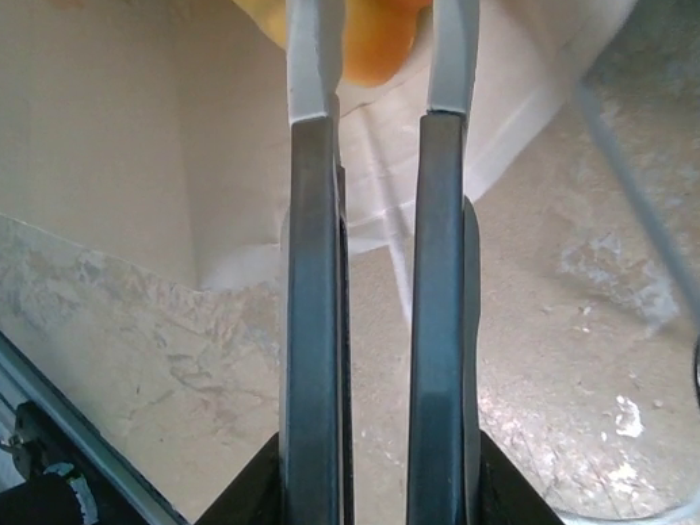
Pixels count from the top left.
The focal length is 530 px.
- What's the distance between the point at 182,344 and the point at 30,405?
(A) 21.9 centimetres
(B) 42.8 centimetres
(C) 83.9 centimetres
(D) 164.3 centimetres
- (A)
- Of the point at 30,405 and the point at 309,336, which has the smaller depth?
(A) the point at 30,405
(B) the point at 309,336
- (B)
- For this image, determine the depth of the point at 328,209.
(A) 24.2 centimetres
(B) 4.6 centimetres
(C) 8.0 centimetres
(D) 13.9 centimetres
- (C)
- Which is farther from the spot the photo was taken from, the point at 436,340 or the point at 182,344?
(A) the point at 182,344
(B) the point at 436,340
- (A)
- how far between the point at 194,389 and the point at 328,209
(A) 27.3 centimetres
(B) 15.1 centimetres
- (A)
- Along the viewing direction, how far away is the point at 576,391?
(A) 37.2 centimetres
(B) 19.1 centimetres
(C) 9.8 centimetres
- (B)
